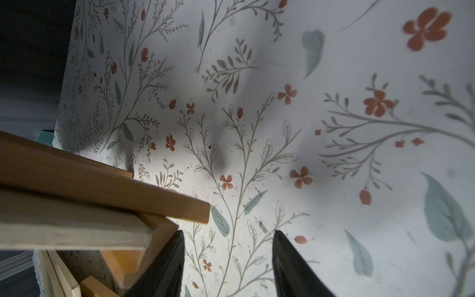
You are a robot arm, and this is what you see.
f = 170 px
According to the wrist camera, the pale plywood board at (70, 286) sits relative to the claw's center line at 175mm down.
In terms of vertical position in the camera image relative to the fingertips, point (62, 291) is further down.
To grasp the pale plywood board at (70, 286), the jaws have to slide left.
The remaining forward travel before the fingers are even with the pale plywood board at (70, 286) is 59mm.
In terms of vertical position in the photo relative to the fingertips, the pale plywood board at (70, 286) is further down.
